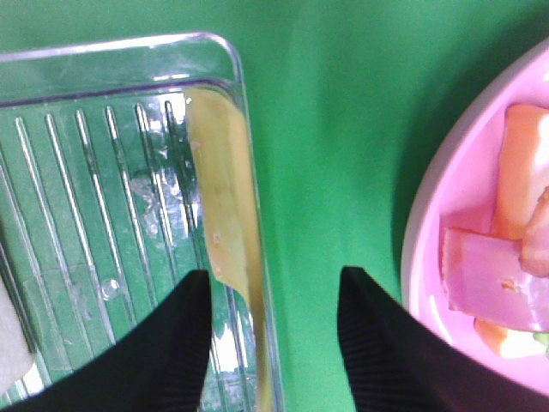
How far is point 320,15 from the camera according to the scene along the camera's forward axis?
160 millimetres

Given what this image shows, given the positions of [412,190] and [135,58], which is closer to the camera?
[135,58]

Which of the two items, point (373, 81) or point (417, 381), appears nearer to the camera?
point (417, 381)

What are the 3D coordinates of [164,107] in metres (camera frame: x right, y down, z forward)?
(-0.042, -0.031, 0.163)

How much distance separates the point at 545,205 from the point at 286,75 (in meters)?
0.107

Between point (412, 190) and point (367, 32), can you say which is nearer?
point (367, 32)

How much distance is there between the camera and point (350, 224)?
18.8 centimetres

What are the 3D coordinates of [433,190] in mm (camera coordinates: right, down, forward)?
(56, 1, 149)

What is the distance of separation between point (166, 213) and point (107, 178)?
2.7 centimetres

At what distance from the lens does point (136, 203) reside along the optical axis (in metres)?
0.174

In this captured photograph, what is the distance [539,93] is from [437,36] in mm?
46

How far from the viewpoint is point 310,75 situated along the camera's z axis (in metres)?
0.167

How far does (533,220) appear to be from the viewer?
15.9 cm

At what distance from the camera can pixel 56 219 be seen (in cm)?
17.3

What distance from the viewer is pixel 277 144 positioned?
17.4 centimetres

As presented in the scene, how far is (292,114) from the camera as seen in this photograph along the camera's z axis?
17.0 centimetres

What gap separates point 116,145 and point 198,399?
0.101 m
